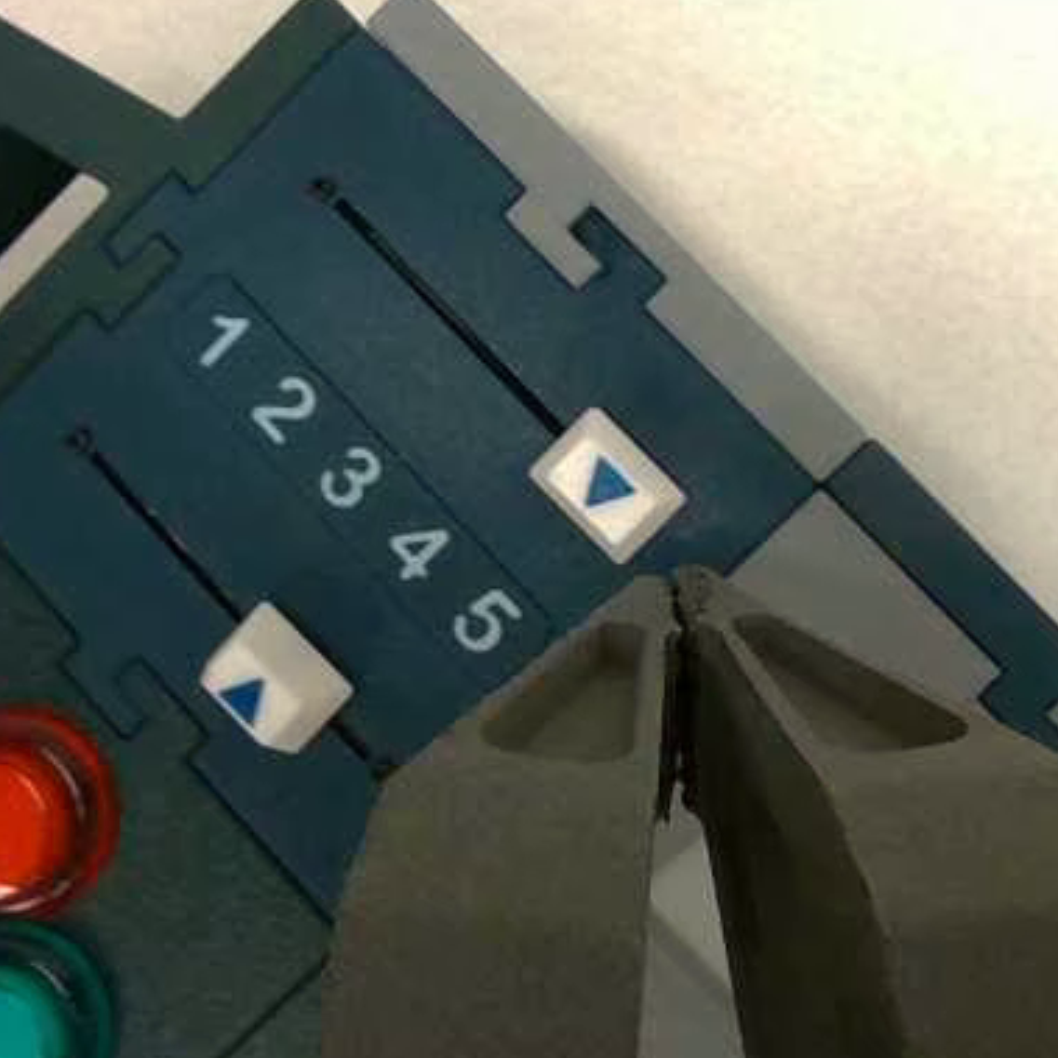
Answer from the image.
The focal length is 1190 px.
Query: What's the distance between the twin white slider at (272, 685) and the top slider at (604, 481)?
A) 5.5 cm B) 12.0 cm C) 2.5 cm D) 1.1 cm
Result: A
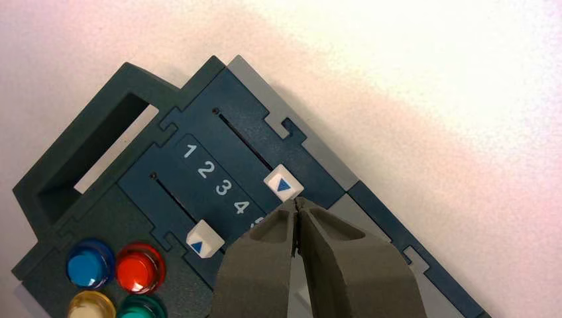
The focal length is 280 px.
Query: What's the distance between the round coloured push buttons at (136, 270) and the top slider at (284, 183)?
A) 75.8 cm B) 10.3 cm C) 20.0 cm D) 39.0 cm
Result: B
